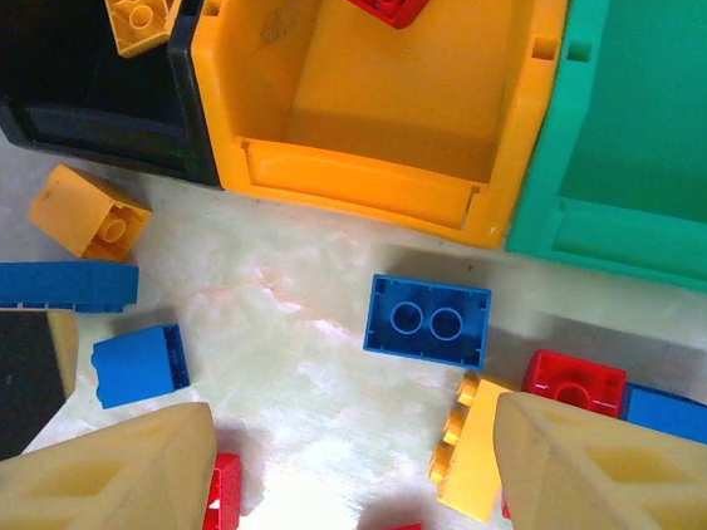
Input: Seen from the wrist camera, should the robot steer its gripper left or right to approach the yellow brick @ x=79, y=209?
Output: Left
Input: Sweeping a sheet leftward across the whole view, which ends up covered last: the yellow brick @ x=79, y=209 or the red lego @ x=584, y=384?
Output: The yellow brick
